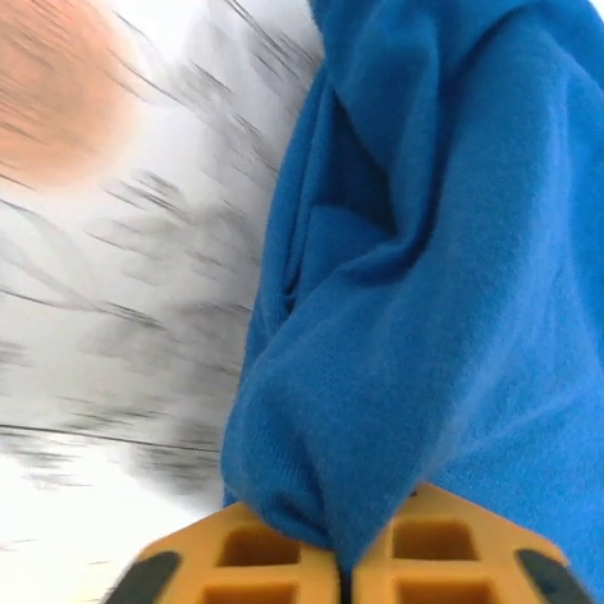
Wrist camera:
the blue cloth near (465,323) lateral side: Right
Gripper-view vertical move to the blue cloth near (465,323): Up
